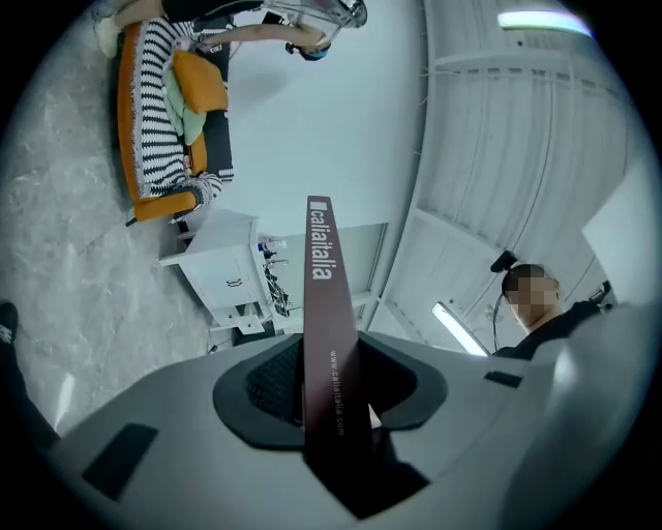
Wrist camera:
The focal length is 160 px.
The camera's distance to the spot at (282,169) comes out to 1.2 m.
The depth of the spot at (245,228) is 1.2 m.
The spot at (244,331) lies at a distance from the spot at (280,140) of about 1.8 m.
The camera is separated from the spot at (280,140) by 1.1 m.
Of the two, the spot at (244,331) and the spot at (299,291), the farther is the spot at (299,291).
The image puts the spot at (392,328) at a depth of 2.9 m.
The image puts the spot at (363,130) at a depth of 1.3 m.
